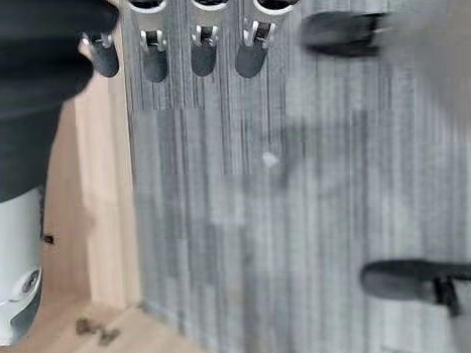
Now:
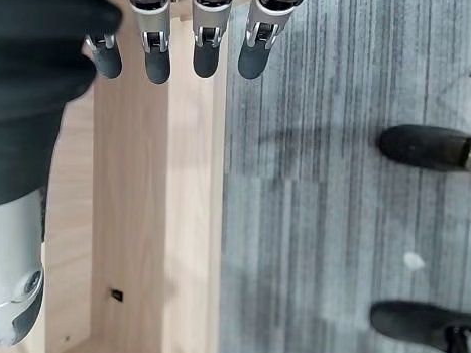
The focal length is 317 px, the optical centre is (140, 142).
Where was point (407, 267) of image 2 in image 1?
[266, 165]
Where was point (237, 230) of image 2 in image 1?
[143, 162]
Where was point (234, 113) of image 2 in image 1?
[132, 58]
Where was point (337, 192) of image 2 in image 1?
[212, 112]
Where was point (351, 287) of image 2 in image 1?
[229, 191]
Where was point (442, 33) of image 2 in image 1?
out of view
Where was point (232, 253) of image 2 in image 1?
[141, 183]
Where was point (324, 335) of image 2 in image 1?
[214, 237]
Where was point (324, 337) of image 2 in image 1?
[214, 239]
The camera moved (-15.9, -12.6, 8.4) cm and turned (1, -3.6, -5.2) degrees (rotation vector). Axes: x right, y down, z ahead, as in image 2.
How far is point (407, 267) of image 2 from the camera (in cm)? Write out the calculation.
Match in image 1: (266, 165)
Lens distortion: small
Without the rotation = (266, 165) rotated by (-1, 3.6, 5.2) degrees = (287, 184)
Parallax in x = 287 - 407 = -120 px
Pixels from centre = 287 - 140 = 147 px
Depth = (focal length × move right - pixels from centre × move ahead) / parallax = (317 × (-15.9) - 147 × 8.4) / (-120) = (-5040.3 - 1234.8) / (-120) = -6275.1 / (-120) = 52.3 cm
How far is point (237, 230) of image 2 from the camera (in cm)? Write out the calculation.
Match in image 1: (143, 162)
Lens distortion: small
Without the rotation = (143, 162) rotated by (-1, 3.6, 5.2) degrees = (161, 169)
Parallax in x = 161 - 237 = -76 px
Pixels from centre = 161 - 140 = 21 px
Depth = (focal length × move right - pixels from centre × move ahead) / parallax = (317 × (-15.9) - 21 × 8.4) / (-76) = (-5040.3 - 176.4) / (-76) = -5216.7 / (-76) = 68.6 cm
